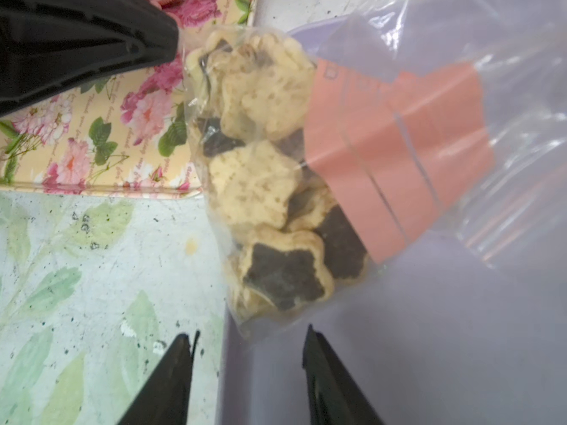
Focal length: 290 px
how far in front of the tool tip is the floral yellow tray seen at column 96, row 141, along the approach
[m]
Approx. 0.125 m.
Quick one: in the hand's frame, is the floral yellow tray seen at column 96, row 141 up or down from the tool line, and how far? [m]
Up: 0.023 m.
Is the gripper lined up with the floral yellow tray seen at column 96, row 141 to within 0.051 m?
no
